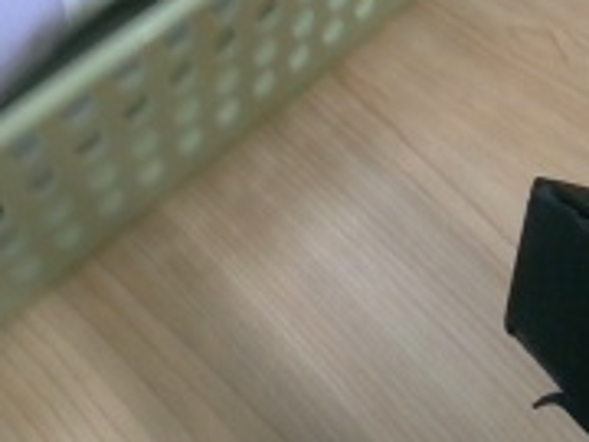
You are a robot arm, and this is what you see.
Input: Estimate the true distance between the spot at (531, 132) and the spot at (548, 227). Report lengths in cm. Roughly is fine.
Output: About 16 cm
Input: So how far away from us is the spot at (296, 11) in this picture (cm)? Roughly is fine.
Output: About 20 cm
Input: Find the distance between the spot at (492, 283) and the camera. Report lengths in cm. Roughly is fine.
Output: About 22 cm
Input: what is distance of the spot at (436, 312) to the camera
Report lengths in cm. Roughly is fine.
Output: About 21 cm
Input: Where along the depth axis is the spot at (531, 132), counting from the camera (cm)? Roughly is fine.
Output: About 24 cm
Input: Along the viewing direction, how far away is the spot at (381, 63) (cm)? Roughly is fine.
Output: About 25 cm
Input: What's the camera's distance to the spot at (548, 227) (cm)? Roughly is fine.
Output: About 9 cm
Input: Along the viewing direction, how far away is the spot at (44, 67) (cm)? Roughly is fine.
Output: About 19 cm
